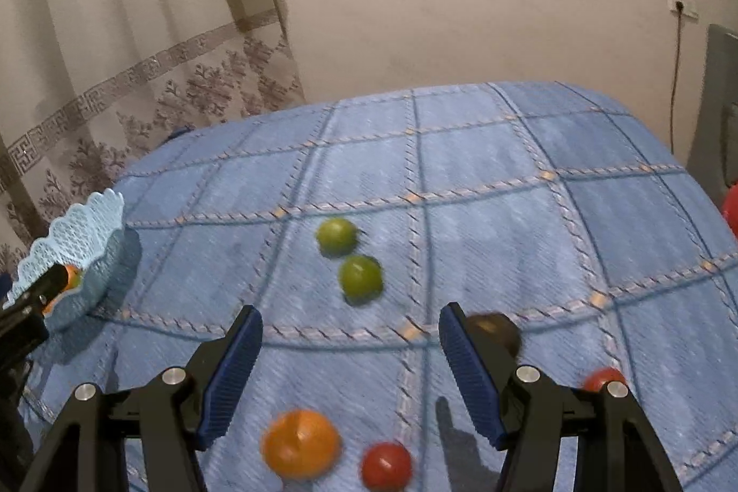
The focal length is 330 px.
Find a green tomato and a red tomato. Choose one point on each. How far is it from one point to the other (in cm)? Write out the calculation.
Green tomato: at (360, 275), depth ≈ 20.9 cm
Red tomato: at (387, 464), depth ≈ 12.0 cm
Offset in the image plane ≈ 7.6 cm
Depth offset = 20.9 - 12.0 = 8.9 cm
Straight-line distance = √(offset in the image plane² + depth offset²) = √(7.6² + 8.9²) = 11.7 cm
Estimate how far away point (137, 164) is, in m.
0.501
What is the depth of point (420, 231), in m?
0.255
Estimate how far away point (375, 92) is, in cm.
110.9
